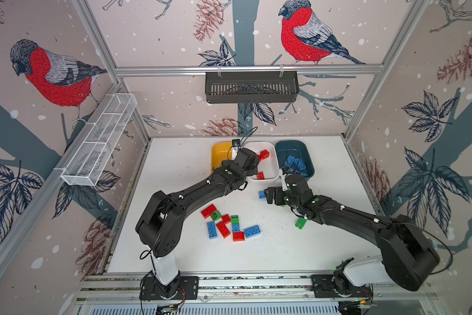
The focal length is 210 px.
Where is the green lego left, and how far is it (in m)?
(216, 215), 0.898 m
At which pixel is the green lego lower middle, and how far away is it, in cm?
(234, 218), 89.7 cm
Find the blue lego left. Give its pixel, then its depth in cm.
(212, 230), 87.0 cm
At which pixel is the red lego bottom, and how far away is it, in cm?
(239, 236), 85.3 cm
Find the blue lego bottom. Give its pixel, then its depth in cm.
(253, 230), 86.1 cm
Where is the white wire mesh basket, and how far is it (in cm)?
(102, 132), 82.1 cm
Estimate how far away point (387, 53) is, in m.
0.898
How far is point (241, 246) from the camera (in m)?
0.843
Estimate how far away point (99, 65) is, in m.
0.876
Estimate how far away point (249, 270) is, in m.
0.798
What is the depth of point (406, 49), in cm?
85.1
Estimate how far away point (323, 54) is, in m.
0.928
